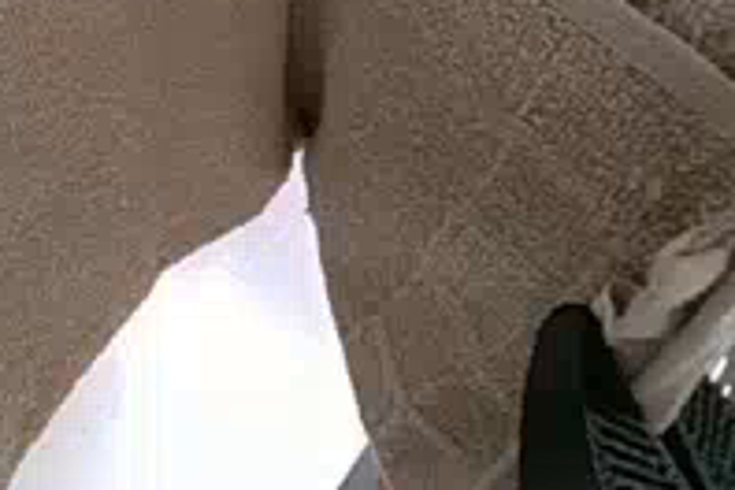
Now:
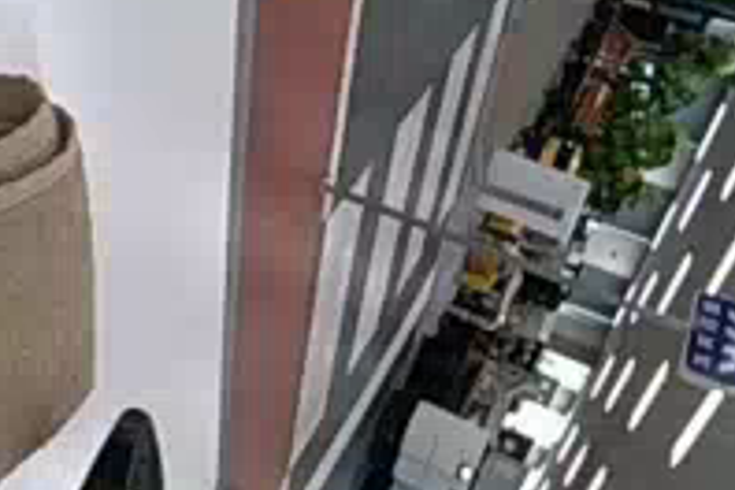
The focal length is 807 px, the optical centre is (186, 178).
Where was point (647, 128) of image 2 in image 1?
out of view
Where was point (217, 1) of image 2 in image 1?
out of view
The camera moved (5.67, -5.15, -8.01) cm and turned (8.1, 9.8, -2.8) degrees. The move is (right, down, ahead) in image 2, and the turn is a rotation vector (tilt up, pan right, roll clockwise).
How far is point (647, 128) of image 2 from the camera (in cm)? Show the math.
Same point in image 1: out of view, so can't triangulate
Depth ≈ 1083.6 cm
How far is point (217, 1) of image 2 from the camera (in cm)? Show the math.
Same point in image 1: out of view, so can't triangulate
Depth ≈ 48.9 cm
